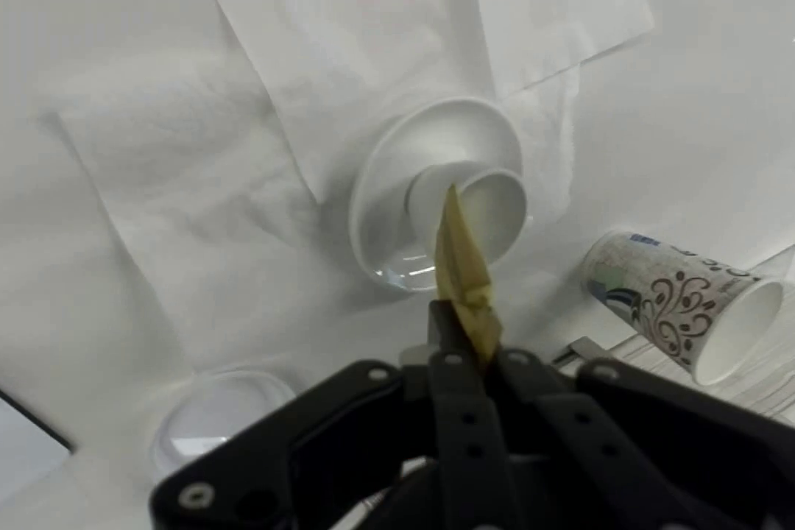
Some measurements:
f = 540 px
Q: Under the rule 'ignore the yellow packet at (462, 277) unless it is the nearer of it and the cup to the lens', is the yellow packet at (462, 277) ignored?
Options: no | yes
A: no
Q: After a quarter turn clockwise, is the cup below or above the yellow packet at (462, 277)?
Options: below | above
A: below
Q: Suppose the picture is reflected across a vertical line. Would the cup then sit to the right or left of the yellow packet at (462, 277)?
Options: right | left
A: left
